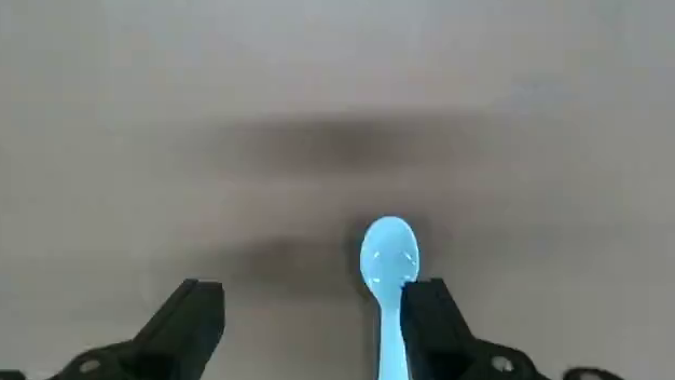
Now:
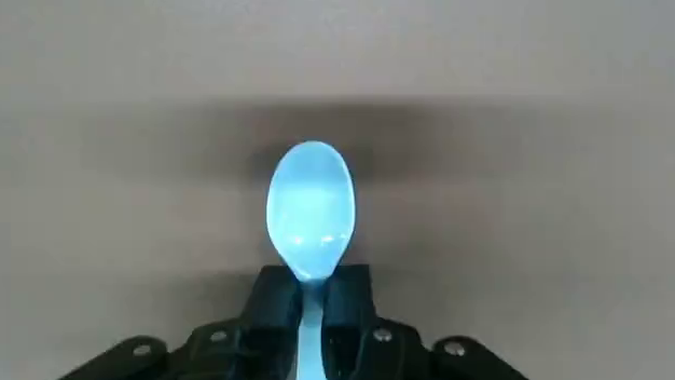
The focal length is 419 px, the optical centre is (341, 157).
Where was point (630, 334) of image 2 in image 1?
[593, 322]
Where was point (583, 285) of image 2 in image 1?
[558, 291]
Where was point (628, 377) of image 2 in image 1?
[595, 352]
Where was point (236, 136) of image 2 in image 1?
[322, 209]
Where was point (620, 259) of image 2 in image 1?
[581, 272]
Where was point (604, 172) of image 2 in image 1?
[564, 215]
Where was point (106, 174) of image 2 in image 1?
[234, 239]
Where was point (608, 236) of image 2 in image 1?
[571, 257]
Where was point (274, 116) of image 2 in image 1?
[347, 195]
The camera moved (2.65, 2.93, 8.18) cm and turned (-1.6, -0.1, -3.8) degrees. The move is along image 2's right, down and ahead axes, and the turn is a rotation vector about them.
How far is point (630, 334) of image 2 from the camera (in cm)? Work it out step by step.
In image 1: (593, 322)
Lens distortion: small
With the camera's turn undone = (593, 322) rotated by (1.6, 0.1, 3.8) degrees = (580, 325)
Disparity in x = 580 - 630 = -50 px
Pixels from centre = 580 - 341 = 239 px
Depth = (focal length × move right - pixels from centre × move ahead) / disparity = (419 × 2.65 - 239 × 8.18) / (-50) = (1110.35 - 1955.02) / (-50) = -844.67 / (-50) = 16.9 cm
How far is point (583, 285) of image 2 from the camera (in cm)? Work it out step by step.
In image 1: (558, 291)
Lens distortion: small
With the camera's turn undone = (558, 291) rotated by (1.6, 0.1, 3.8) degrees = (548, 292)
Disparity in x = 548 - 583 = -35 px
Pixels from centre = 548 - 341 = 207 px
Depth = (focal length × move right - pixels from centre × move ahead) / disparity = (419 × 2.65 - 207 × 8.18) / (-35) = (1110.35 - 1693.26) / (-35) = -582.91 / (-35) = 16.7 cm
